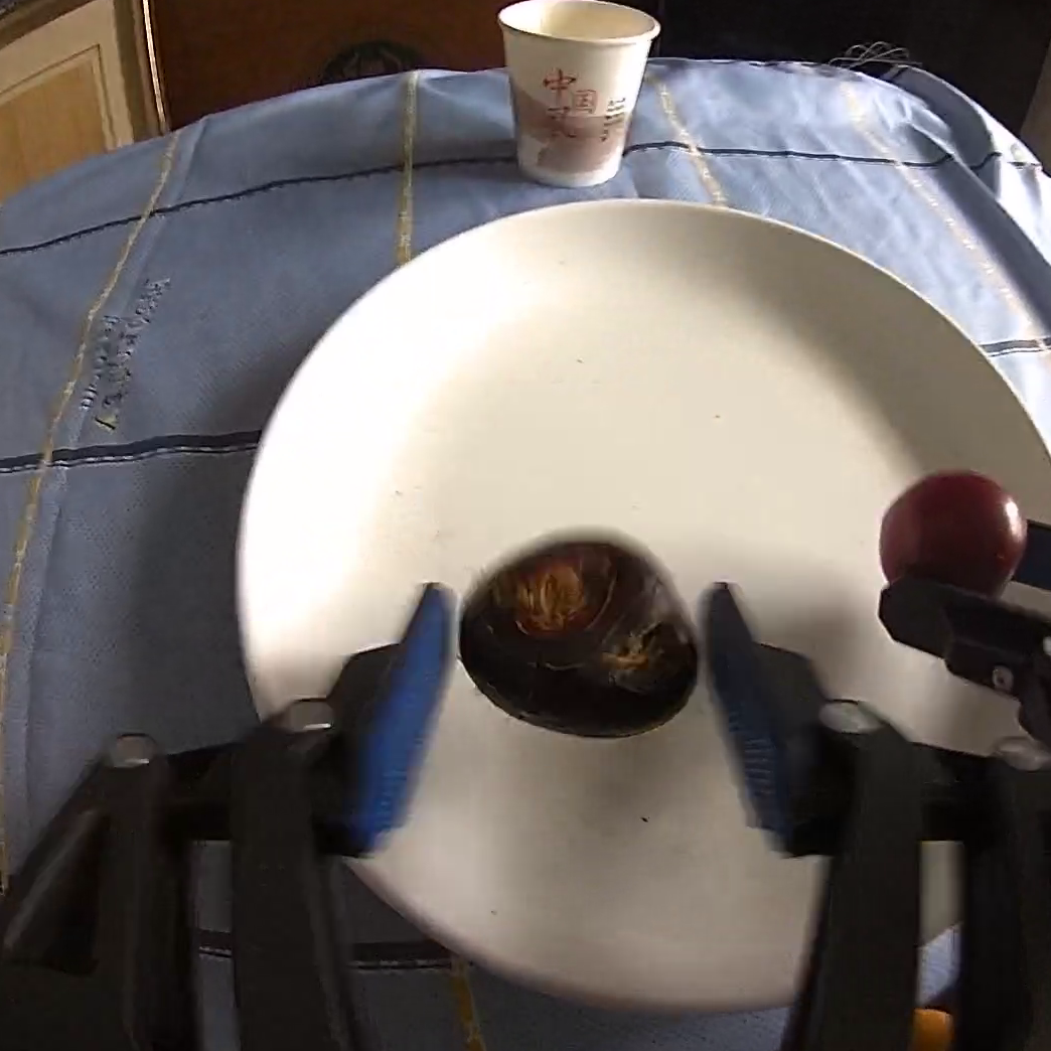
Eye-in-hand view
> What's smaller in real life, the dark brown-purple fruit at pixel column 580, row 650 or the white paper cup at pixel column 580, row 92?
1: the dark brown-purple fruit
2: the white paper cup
1
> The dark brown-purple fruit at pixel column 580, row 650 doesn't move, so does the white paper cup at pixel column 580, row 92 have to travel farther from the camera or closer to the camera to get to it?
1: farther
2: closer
2
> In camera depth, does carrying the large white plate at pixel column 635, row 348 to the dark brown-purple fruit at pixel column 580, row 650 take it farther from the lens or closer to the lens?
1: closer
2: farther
1
